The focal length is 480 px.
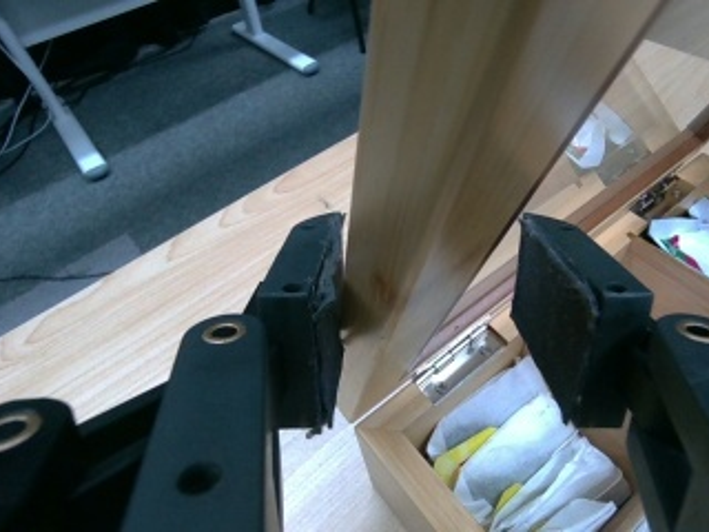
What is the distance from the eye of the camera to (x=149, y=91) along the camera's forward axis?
1770 millimetres

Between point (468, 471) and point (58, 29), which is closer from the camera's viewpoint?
point (468, 471)

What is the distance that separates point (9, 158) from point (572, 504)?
6.097 feet

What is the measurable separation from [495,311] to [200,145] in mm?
1500

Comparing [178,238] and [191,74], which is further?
[191,74]

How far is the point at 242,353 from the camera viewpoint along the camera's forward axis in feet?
0.239

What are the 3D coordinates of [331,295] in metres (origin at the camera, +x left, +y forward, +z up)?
(0.004, 0.096, -0.006)

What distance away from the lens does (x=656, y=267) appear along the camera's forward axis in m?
0.202

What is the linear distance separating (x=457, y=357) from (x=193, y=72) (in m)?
1.919

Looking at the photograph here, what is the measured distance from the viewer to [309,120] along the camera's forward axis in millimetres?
1563

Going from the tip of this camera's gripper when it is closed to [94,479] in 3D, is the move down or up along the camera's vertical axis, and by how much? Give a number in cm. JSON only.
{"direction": "down", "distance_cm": 2.6}

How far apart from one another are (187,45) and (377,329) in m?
2.173

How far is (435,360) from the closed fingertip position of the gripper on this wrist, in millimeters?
80

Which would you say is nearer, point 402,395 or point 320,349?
point 320,349

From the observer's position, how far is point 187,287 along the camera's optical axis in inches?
12.53

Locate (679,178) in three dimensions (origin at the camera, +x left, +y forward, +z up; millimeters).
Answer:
(-164, 228, 44)

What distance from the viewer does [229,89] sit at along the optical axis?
1729mm

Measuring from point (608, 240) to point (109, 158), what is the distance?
161.5 centimetres

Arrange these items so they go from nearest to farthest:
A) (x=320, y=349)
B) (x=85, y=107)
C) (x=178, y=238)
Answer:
(x=320, y=349), (x=178, y=238), (x=85, y=107)

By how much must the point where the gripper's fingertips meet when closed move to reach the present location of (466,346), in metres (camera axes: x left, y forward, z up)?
(-0.024, 0.075, -0.030)

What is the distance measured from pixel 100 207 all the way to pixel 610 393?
1.530 metres

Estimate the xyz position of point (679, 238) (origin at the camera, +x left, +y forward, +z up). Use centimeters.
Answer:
(-15.7, 21.8, 1.3)

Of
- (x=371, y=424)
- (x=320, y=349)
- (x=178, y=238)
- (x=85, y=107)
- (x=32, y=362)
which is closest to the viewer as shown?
(x=320, y=349)

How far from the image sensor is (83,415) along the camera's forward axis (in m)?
0.269

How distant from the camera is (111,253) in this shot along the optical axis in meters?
1.282

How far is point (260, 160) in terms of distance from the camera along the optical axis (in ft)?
4.783

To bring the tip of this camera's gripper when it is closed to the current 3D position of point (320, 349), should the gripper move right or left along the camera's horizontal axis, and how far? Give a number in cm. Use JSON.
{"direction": "left", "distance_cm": 2.6}
